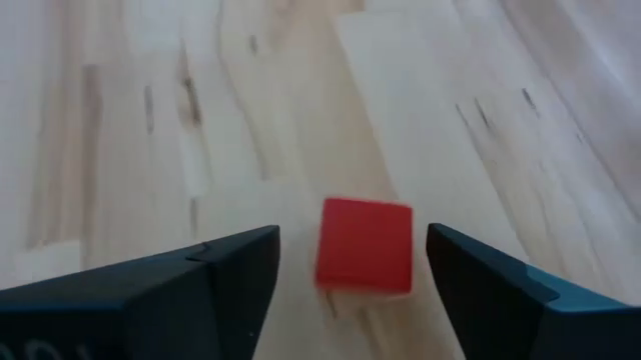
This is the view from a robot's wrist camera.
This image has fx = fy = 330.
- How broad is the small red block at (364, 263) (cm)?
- The small red block at (364, 263) is approximately 3.0 centimeters in width.
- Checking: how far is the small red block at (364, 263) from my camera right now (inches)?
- Along the camera's viewing axis, the small red block at (364, 263) is 4.2 inches out.
